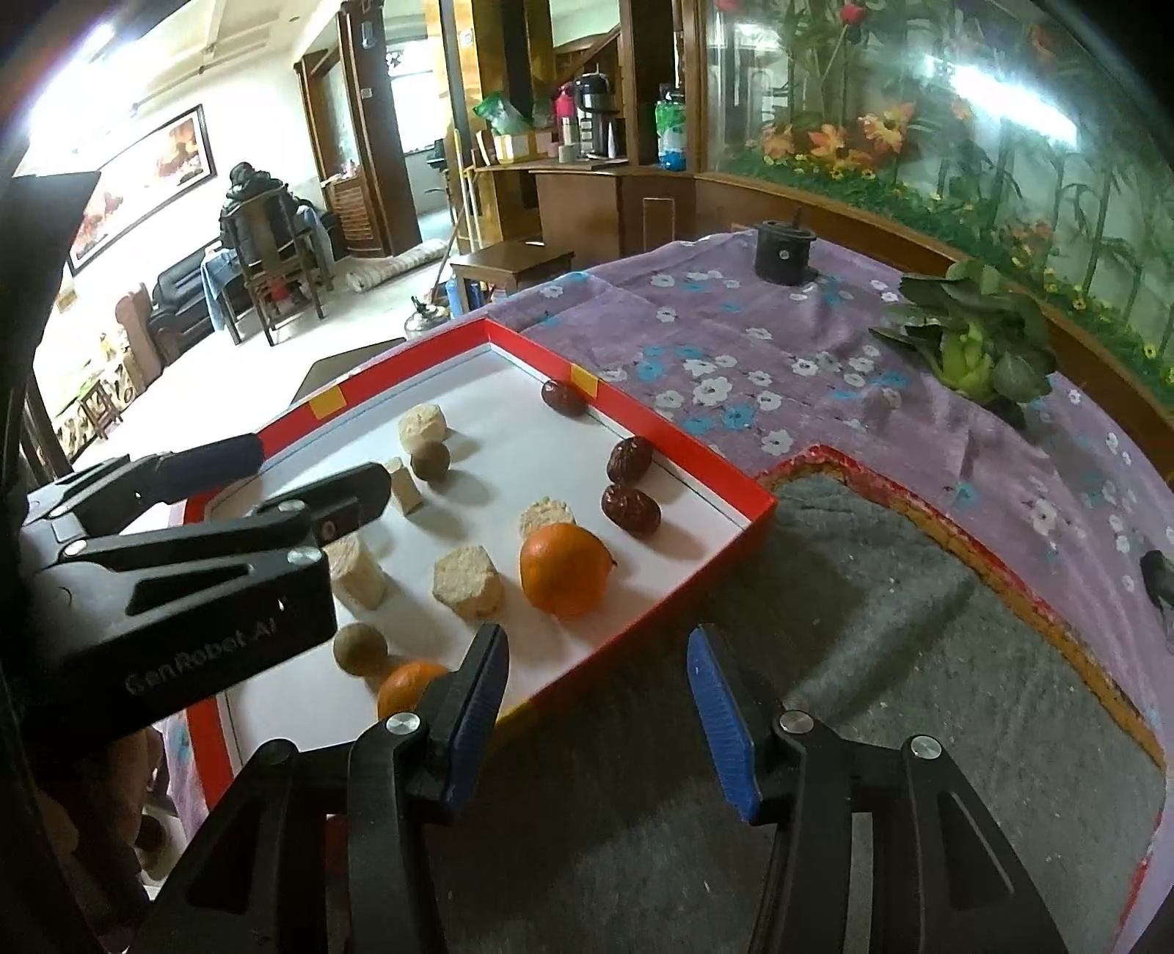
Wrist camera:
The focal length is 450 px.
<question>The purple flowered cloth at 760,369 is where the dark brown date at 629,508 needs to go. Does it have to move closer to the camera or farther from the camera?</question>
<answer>Farther</answer>
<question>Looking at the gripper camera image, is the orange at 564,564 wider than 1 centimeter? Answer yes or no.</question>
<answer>Yes</answer>
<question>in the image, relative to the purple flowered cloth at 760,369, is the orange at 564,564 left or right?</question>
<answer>Left</answer>
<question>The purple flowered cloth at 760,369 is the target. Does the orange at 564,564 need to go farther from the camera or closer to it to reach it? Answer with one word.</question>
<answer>Farther</answer>
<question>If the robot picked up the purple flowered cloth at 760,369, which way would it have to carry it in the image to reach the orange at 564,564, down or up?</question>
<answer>Down</answer>
